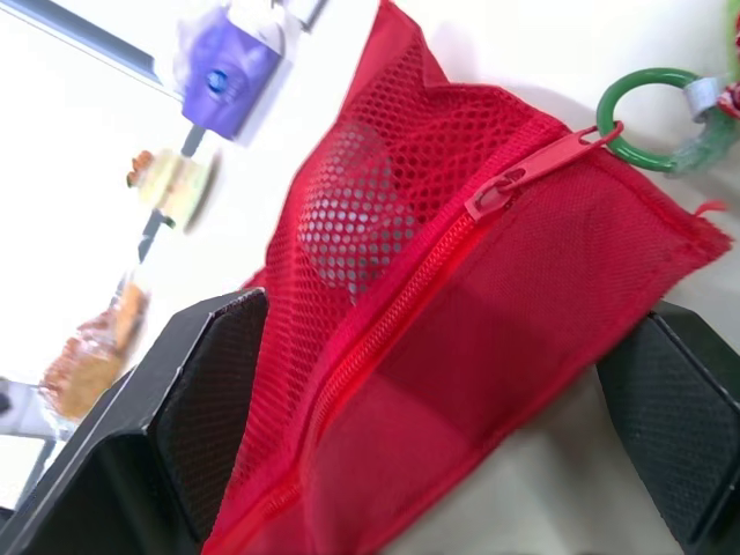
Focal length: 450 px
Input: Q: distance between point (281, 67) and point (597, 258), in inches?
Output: 16
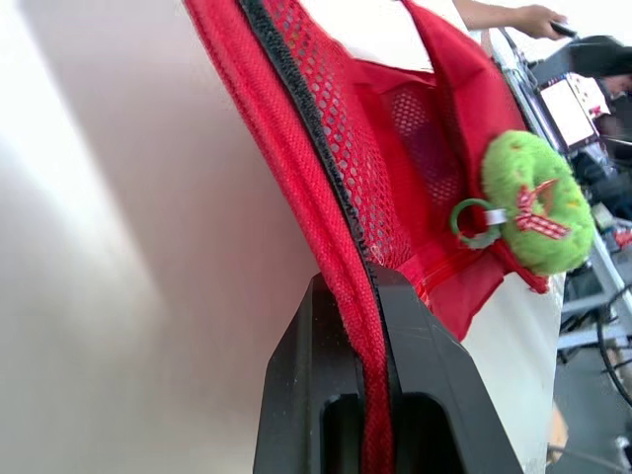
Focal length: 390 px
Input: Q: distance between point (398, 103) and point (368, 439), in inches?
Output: 7
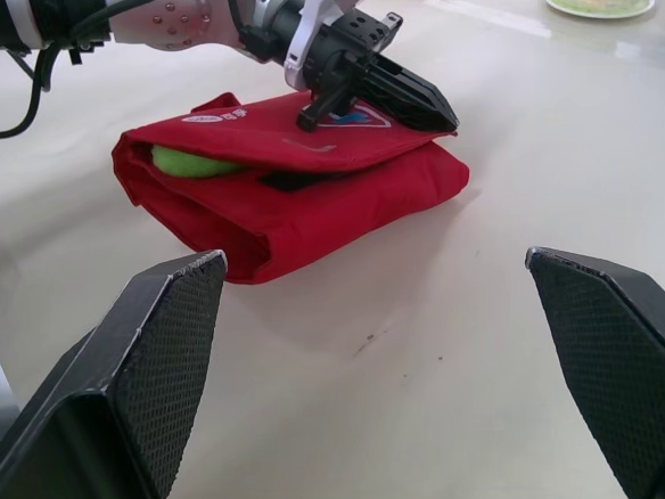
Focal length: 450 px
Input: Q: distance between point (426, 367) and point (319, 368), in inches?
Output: 2
